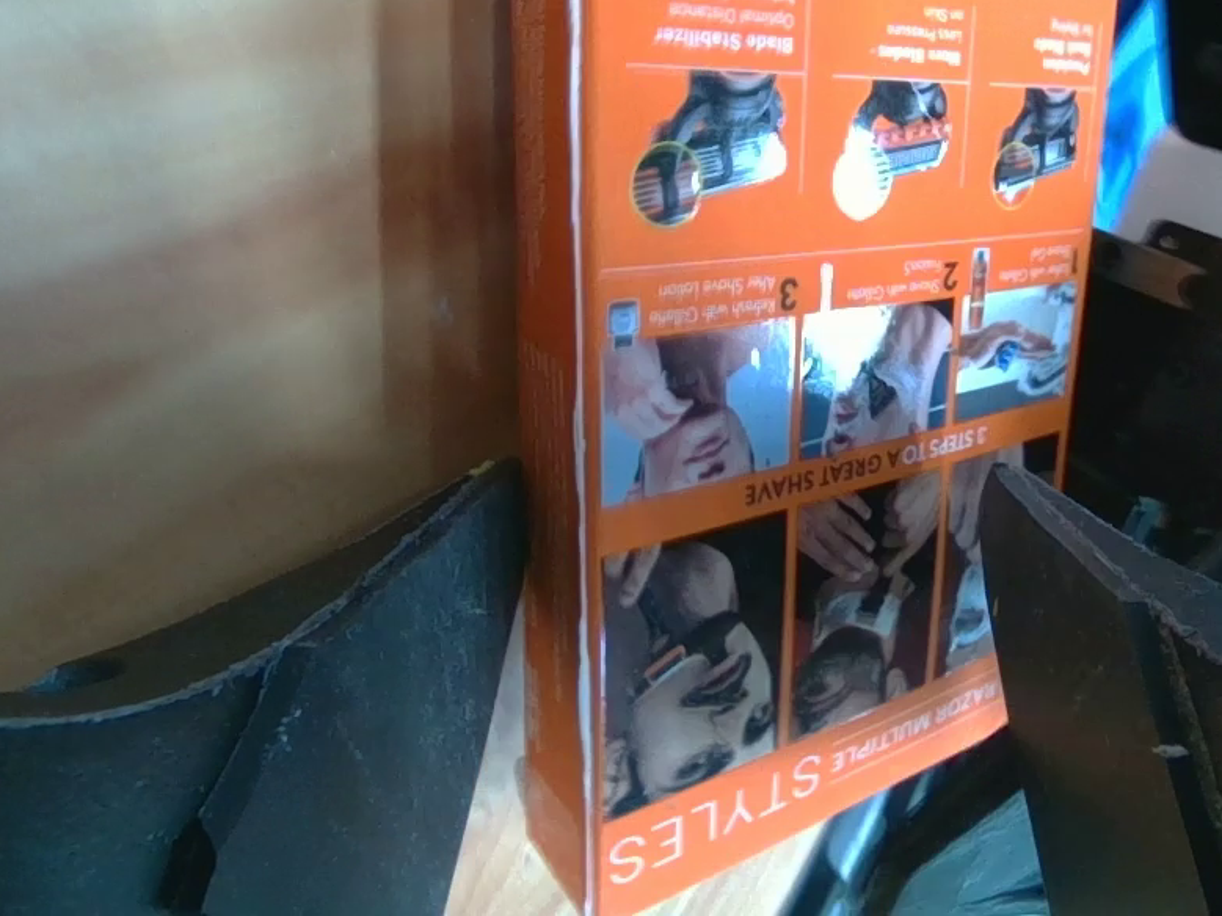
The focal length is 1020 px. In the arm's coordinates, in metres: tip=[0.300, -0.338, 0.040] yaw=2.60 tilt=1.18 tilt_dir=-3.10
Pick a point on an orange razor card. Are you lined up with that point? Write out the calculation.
Orange razor card: at (796, 330)
Where the gripper would land if it went straight down: (558, 445)
Error right in the image ≈ 0.000 m
Error up in the image ≈ 0.026 m
Image right, in the arm's axes = (cos(yaw), sin(yaw)) = (cos(2.60), sin(2.60)) = (-0.857, 0.516)
Image up, in the arm's axes = (-sin(yaw), cos(yaw)) = (-0.516, -0.857)
Move = error right × image right + error up × image up = 0.000 × (-0.857, 0.516) + 0.026 × (-0.516, -0.857) = (-0.013, -0.022) m
Target = tip + move = (0.300, -0.338) + (-0.013, -0.022) = (0.287, -0.360) m
Length of the move = √((-0.013)² + (-0.022)²) = 0.026 m
Lined up (within 0.02 m)? 0.026 ≥ 0.02, so no
